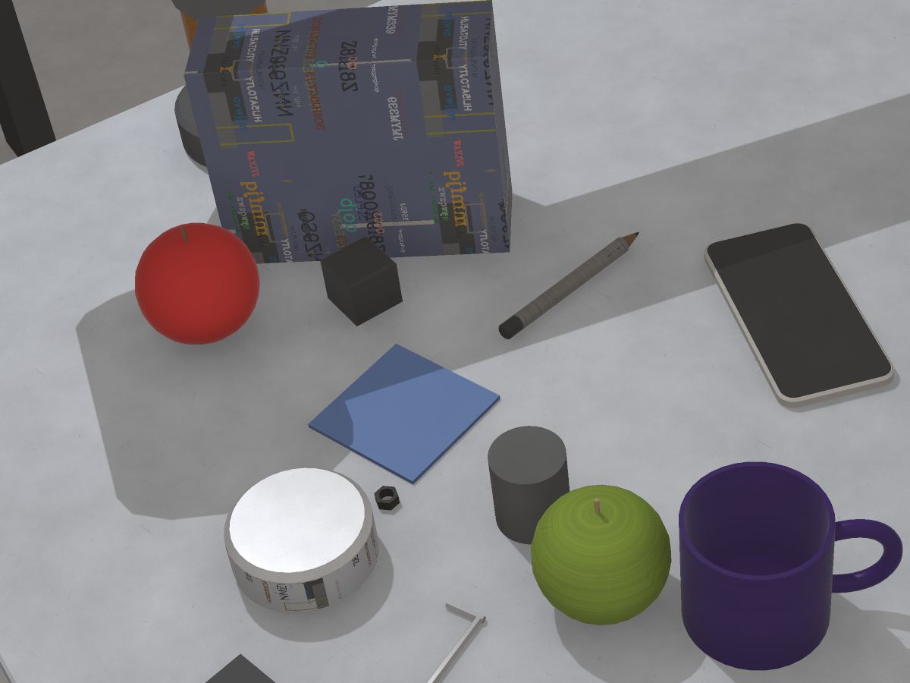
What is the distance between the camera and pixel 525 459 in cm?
104.4

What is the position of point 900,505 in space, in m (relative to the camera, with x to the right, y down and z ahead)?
(0.253, 0.093, 1.059)

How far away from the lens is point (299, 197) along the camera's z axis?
122.4 centimetres

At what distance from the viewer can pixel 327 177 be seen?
1.211m

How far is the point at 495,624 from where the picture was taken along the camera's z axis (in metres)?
1.028

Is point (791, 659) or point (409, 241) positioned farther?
point (409, 241)

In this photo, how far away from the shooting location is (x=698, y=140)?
4.310 feet

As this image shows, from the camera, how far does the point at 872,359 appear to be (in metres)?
1.132

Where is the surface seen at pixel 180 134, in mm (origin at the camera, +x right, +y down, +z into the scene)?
(-204, -153, 1382)

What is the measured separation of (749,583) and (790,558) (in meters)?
0.100

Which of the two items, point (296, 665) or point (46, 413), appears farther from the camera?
point (46, 413)

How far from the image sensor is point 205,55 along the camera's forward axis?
1.172 metres

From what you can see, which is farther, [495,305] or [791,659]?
[495,305]

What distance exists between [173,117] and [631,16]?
35.7cm

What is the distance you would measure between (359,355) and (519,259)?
0.433 ft

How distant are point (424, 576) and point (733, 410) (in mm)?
217

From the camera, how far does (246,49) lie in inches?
46.11
